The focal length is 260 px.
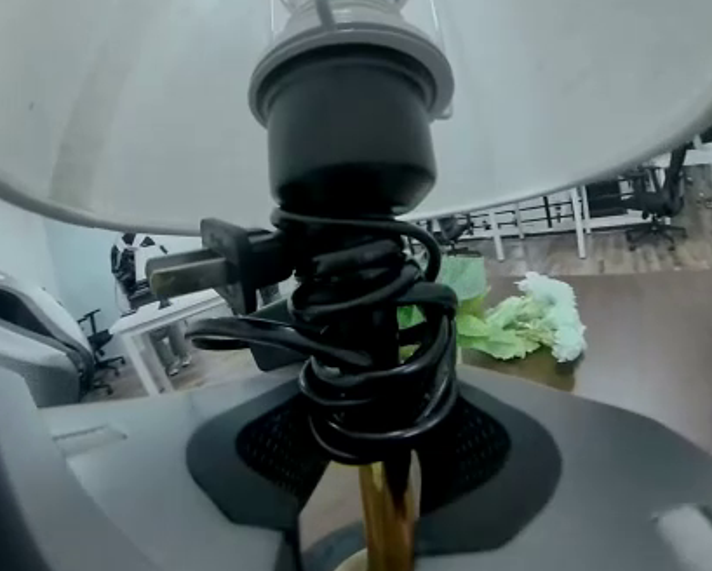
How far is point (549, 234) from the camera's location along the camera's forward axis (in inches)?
114.10

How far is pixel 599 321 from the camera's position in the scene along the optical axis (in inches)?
12.27

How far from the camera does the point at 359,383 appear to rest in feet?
0.28

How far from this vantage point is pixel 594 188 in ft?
7.86

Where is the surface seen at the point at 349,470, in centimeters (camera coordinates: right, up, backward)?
(-1.0, -19.4, -25.9)

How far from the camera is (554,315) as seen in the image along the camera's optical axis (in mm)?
300

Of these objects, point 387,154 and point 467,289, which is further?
point 467,289

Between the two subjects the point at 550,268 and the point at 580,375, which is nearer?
the point at 580,375

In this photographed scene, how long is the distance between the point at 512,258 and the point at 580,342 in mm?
2811

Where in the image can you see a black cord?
[352, 315]

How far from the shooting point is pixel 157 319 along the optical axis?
4.206 feet

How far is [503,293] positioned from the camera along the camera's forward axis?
0.51 meters

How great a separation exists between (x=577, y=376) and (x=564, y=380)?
16mm

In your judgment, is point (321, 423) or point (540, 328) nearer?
point (321, 423)

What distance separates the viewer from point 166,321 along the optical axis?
4.309 ft

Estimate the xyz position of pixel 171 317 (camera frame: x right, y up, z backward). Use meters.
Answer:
(-1.003, -0.208, -1.329)

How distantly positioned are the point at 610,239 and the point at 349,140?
3379mm

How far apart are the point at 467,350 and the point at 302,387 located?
0.36 m
